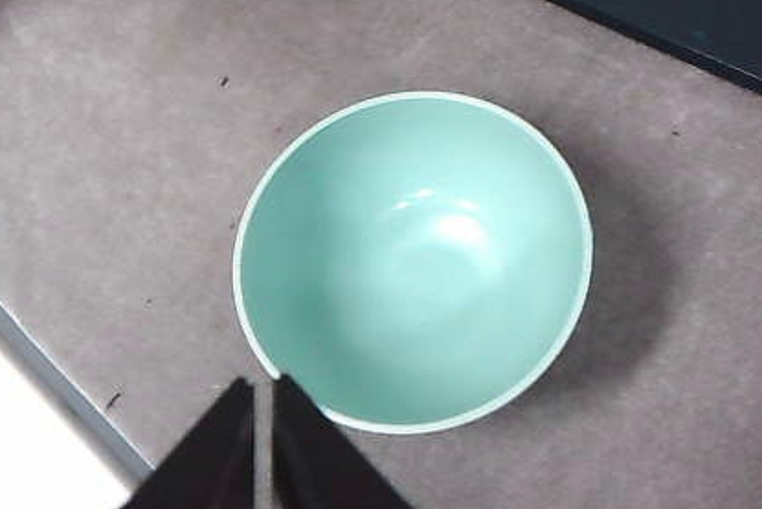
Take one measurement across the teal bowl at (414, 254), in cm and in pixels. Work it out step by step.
Actual span ≈ 11.7 cm
Edge pixels: (276, 161), (553, 358)
Span in the image = sqrt((553 - 276)^2 + (358 - 161)^2) = 340 px
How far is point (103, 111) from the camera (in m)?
0.425
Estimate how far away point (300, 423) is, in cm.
10.4
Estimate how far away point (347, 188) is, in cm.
32.4
